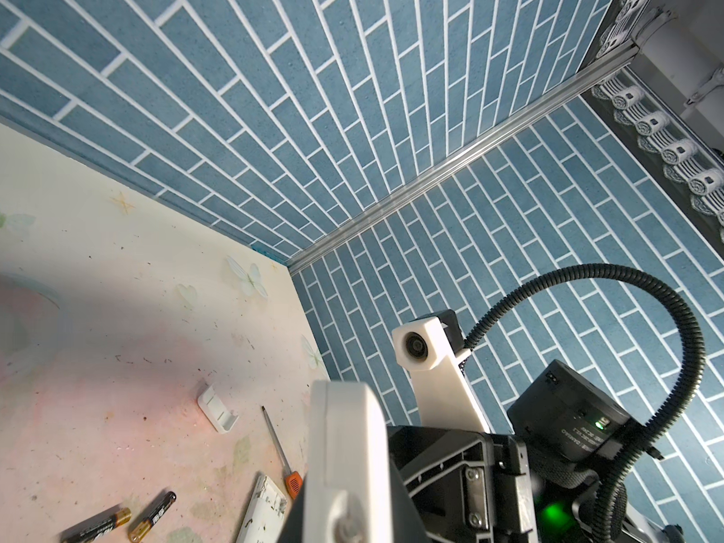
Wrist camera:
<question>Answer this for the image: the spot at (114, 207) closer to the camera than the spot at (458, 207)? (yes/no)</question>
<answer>Yes.</answer>
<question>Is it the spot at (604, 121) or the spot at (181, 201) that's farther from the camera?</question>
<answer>The spot at (604, 121).</answer>
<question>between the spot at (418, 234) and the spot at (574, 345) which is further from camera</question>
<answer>The spot at (418, 234).</answer>
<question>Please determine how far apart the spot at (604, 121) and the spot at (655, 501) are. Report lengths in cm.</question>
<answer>75.3 centimeters.</answer>
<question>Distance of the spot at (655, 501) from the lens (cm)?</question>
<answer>58.0 centimeters.</answer>
